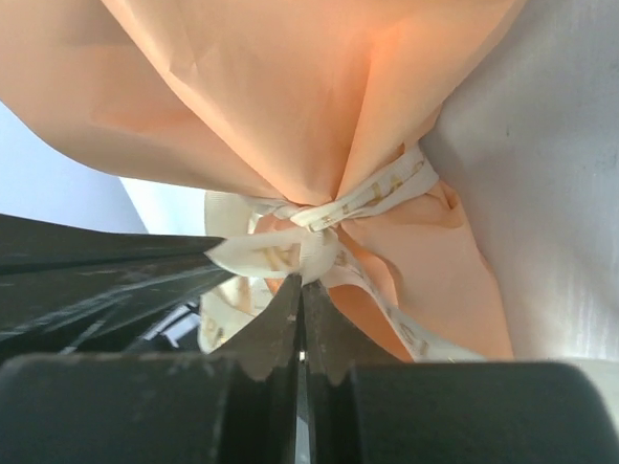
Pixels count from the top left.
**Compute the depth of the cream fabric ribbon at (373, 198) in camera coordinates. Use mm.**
121 millimetres.

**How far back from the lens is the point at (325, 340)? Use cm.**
8.6 centimetres.

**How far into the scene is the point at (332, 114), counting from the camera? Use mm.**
103 millimetres.

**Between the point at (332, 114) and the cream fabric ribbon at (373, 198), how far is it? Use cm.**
3.0 centimetres.

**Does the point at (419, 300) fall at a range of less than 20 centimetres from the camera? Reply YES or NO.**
YES.

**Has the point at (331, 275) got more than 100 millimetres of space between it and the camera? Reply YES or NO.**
YES.

